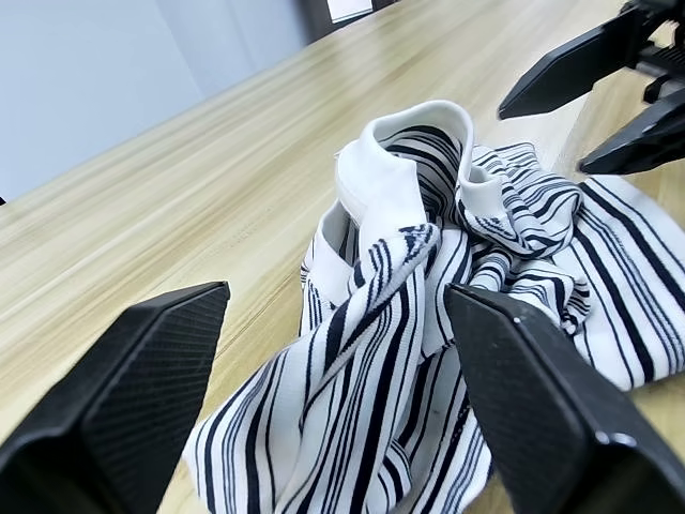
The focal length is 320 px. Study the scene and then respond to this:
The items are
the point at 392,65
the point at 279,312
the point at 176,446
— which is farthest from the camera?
the point at 392,65

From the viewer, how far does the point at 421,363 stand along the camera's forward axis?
12.4 cm

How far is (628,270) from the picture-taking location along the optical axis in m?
0.140

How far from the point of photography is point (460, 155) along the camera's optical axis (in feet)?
0.458

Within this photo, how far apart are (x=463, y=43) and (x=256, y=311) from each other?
2.048 ft

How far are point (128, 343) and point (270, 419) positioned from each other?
5.3cm

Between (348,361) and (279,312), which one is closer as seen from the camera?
(348,361)

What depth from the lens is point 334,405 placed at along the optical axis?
9.9 centimetres

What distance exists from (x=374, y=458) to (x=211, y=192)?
1.189ft

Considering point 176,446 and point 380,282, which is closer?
point 176,446

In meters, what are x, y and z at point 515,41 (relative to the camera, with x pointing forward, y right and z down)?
(0.494, 0.260, -0.358)

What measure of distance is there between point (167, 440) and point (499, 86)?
454 millimetres

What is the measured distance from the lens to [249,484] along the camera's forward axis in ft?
0.326

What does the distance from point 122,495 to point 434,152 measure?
14.8 cm

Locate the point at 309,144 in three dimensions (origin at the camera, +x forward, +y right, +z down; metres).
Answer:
(0.410, -0.045, -0.167)

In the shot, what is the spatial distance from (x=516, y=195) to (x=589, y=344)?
0.275ft

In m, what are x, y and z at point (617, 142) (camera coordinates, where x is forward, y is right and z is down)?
(0.123, 0.103, -0.051)

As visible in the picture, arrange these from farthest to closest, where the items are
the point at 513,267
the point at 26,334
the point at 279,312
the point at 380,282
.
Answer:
the point at 26,334 > the point at 279,312 > the point at 513,267 > the point at 380,282

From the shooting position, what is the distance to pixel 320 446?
3.87 inches

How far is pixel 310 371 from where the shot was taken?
0.096m

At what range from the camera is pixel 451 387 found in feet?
0.393

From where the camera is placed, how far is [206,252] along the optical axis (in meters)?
0.280
